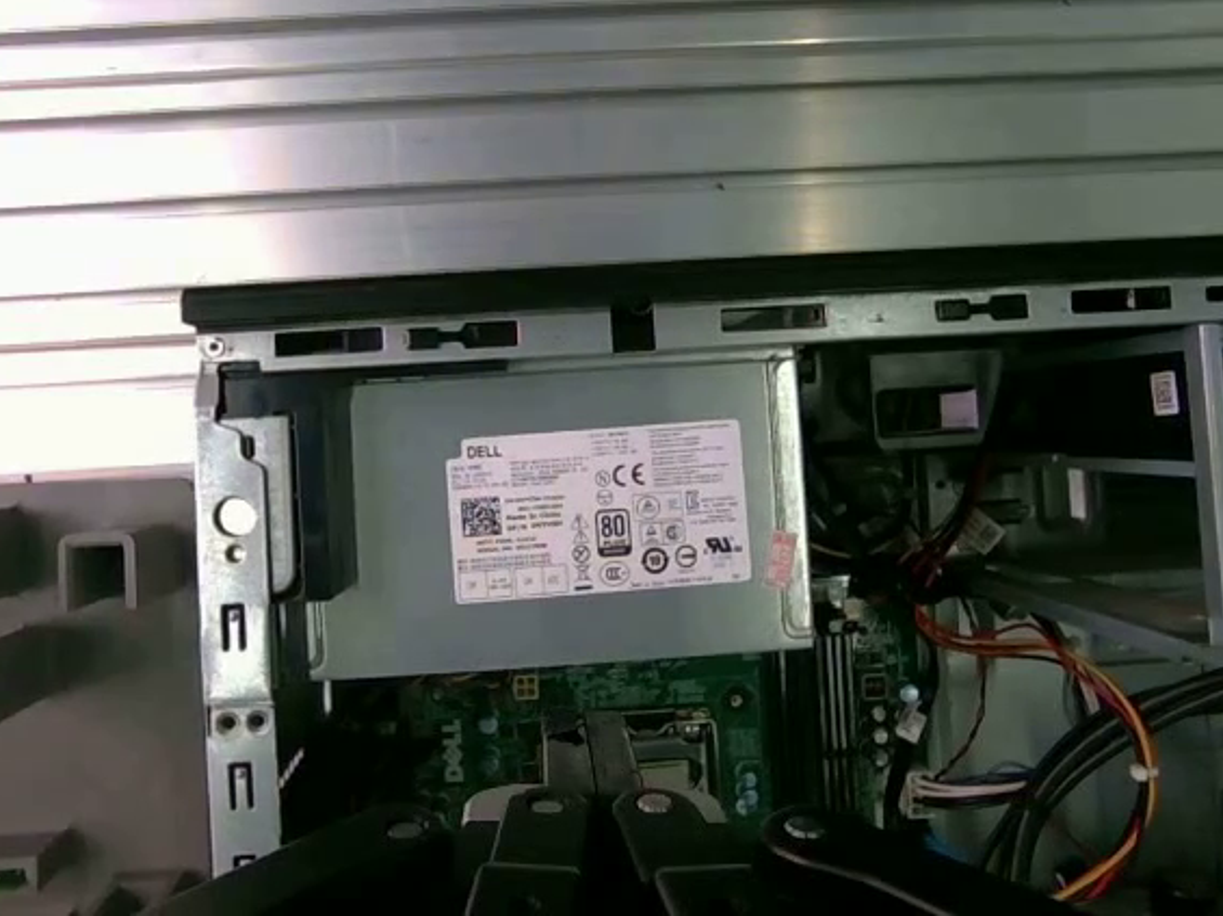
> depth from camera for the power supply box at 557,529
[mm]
222 millimeters.
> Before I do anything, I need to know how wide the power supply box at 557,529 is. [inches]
3.0 inches.
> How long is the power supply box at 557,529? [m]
0.116 meters.
